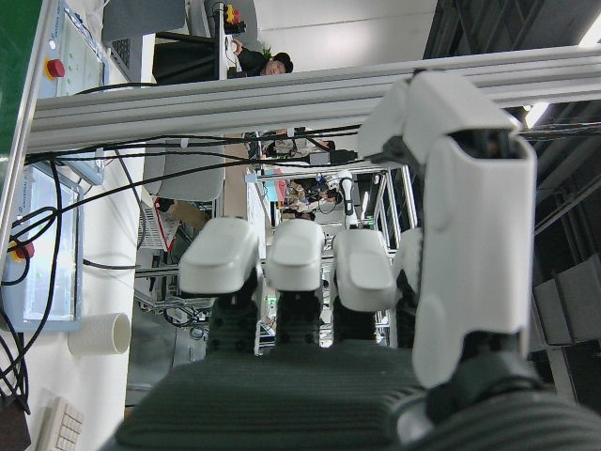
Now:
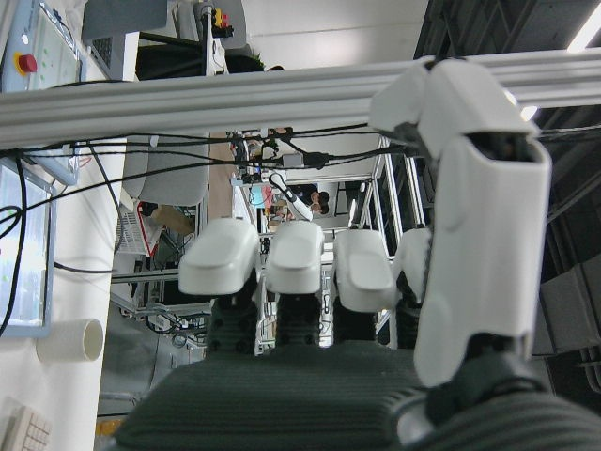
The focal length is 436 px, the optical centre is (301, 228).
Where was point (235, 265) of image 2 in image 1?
moved
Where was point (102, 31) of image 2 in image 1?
[121, 32]
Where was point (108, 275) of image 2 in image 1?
[132, 271]
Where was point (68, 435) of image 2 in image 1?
[99, 424]
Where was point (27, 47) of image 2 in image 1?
[55, 52]
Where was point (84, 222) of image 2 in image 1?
[108, 219]
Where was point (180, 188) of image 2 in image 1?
[198, 184]
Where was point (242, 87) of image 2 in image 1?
[266, 89]
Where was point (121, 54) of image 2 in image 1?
[139, 55]
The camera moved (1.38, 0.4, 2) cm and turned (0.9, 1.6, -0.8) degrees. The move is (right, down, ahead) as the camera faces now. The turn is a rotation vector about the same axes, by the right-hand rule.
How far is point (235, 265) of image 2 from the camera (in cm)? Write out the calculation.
Match in image 1: it moved, so can't triangulate
Estimated depth ≈ 15.0 cm
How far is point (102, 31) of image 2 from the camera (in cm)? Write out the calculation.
Match in image 1: (121, 32)
Lens distortion: small
Corrected for the turn = (121, 32) rotated by (-0.9, -1.6, 0.8) degrees = (111, 35)
Parallax in x = 111 - 102 = 9 px, too small to triangulate
Estimated depth ≈ 107.7 cm
